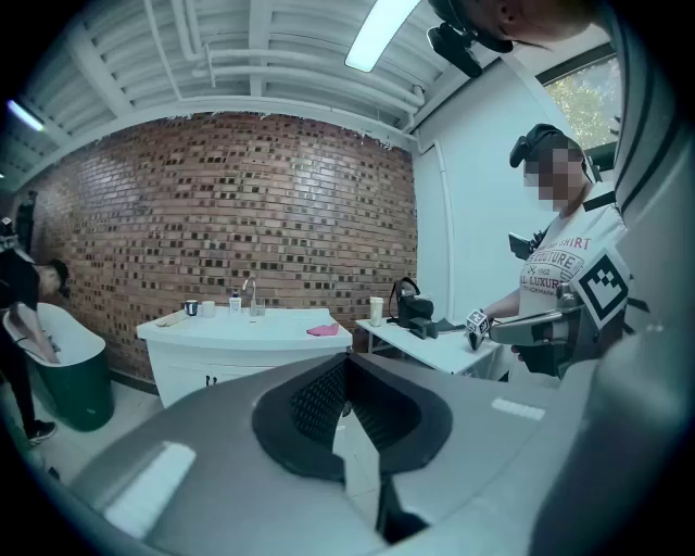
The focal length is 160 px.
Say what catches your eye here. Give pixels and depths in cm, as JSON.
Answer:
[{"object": "vanity", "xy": [245, 336], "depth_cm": 61.5}]

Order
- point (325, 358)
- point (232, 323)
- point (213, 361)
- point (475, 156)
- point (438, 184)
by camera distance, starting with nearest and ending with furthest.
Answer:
point (325, 358), point (213, 361), point (232, 323), point (475, 156), point (438, 184)

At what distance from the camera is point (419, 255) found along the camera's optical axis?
1.502m

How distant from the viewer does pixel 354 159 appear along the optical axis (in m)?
1.298

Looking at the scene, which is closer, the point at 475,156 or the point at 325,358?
the point at 325,358

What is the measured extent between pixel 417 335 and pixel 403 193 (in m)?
1.318

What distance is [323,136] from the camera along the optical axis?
1.194 meters

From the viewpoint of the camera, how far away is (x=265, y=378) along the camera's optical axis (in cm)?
6.6

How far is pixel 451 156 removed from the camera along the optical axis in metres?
1.100

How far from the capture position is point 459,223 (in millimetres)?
1097

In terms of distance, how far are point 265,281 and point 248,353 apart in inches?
22.04

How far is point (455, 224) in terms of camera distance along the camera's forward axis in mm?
1132

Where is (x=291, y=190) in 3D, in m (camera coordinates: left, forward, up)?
(0.424, 1.115, 0.646)

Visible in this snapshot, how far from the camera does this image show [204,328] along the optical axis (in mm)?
625

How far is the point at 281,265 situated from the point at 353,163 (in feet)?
3.550

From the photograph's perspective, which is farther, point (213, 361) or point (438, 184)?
point (438, 184)

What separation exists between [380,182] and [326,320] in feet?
4.235

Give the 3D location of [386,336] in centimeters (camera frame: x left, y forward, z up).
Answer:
(-21.6, 89.0, -34.1)
